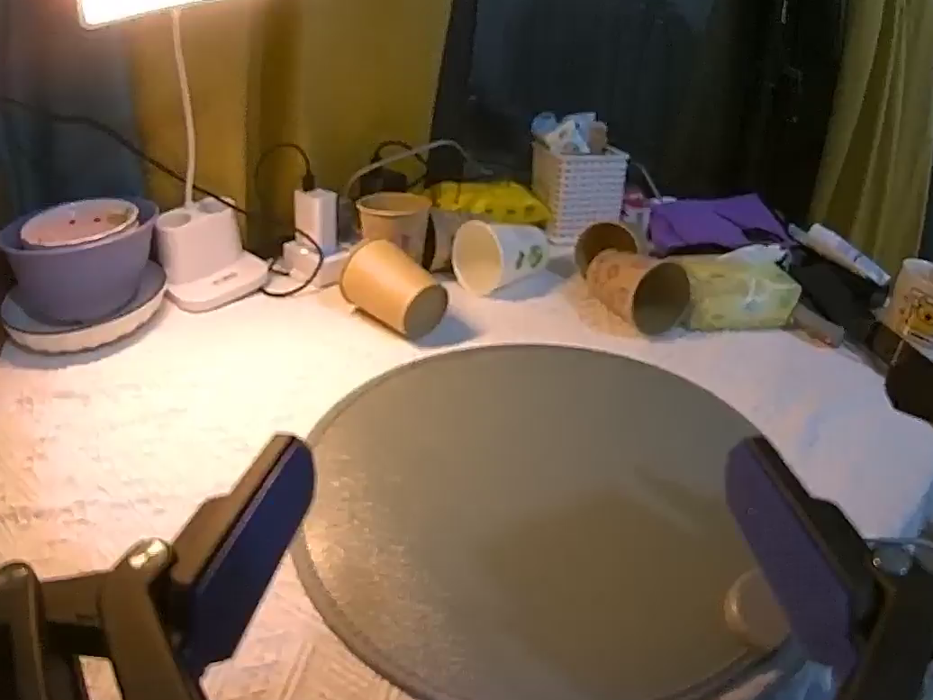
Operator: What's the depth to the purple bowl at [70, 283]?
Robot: approximately 0.346 metres
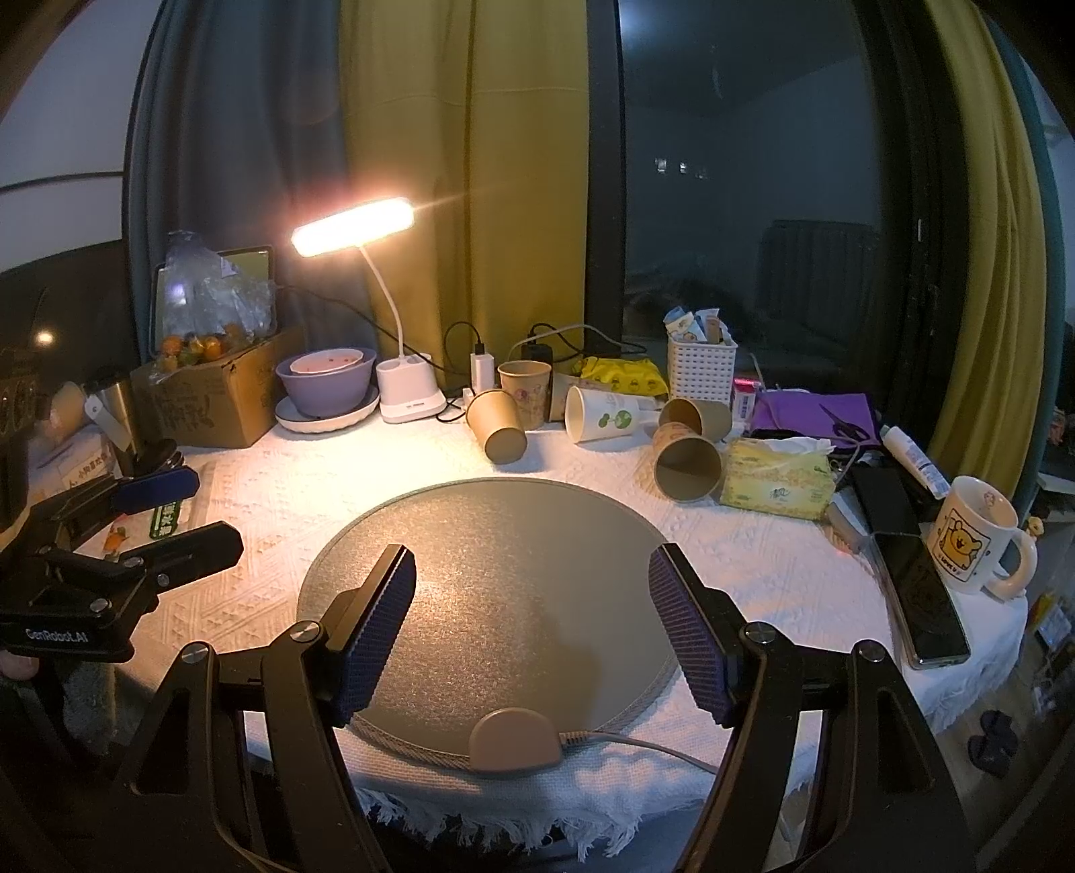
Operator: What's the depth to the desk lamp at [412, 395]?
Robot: approximately 0.623 metres
